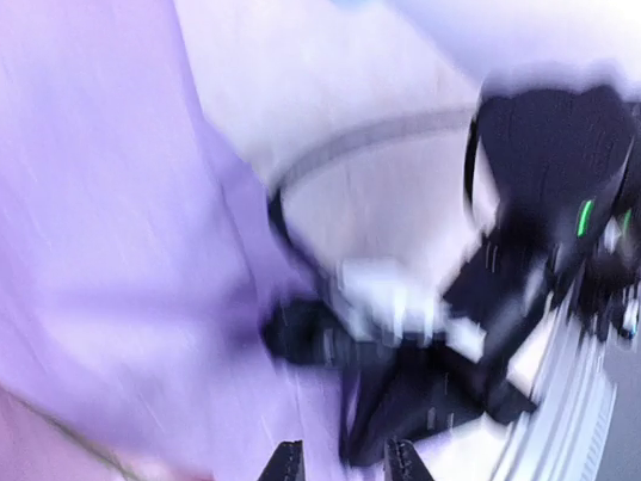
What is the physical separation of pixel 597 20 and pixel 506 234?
53.3cm

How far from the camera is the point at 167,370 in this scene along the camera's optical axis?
201 mm

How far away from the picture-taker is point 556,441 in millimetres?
297

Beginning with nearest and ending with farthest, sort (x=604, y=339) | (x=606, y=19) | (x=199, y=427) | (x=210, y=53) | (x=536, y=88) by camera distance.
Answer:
(x=536, y=88) < (x=199, y=427) < (x=210, y=53) < (x=604, y=339) < (x=606, y=19)

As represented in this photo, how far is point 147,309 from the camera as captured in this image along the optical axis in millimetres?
211

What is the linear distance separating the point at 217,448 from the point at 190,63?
10.82 inches

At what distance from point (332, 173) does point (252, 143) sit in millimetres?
65

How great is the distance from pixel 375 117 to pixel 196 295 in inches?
9.41

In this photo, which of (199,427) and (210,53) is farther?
(210,53)

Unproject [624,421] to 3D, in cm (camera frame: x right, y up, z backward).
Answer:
(33.7, -20.2, -35.2)

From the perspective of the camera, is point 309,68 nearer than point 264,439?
No

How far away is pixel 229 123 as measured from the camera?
0.973ft

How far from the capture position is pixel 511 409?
19.3cm

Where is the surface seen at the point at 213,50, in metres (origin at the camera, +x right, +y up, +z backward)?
(-0.092, 0.160, -0.324)

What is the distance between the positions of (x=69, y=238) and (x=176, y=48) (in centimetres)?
18.0

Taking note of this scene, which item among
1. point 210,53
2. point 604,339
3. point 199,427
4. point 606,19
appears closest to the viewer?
point 199,427

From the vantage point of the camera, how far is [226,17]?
1.159 feet

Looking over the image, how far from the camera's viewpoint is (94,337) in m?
0.19

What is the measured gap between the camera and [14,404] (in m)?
0.16

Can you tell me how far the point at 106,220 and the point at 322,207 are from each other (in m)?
0.15

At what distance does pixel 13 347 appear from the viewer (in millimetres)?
169

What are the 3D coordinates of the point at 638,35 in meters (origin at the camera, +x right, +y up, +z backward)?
(0.455, 0.303, -0.437)

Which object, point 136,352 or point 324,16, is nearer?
point 136,352
